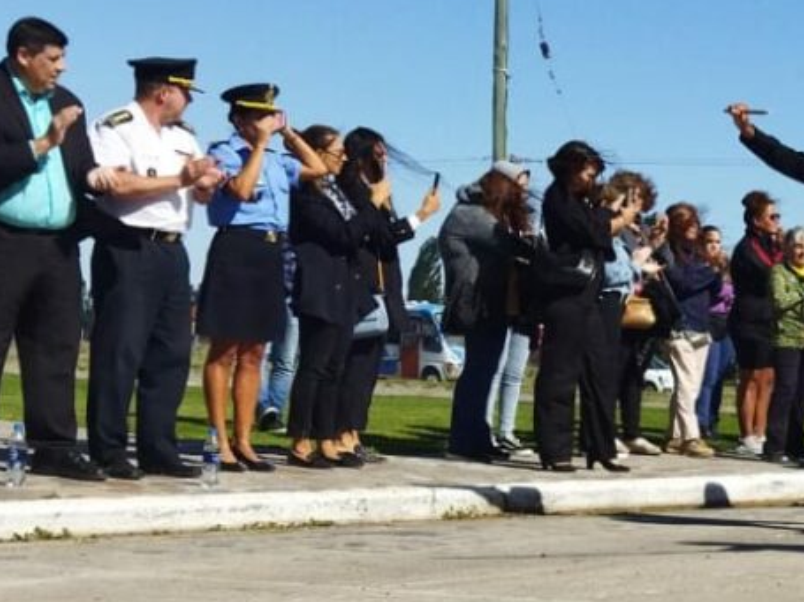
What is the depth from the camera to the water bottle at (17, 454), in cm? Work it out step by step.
Edges: (17, 421), (17, 487)
Actual size across the view ≈ 28.1 cm
Apparent size = 487 − 421 = 66 px
Focal length ≈ 2470 px
Distance from the camera = focal length × actual size ÷ apparent size = 2470 × 28.1 ÷ 66 = 1051.6 cm
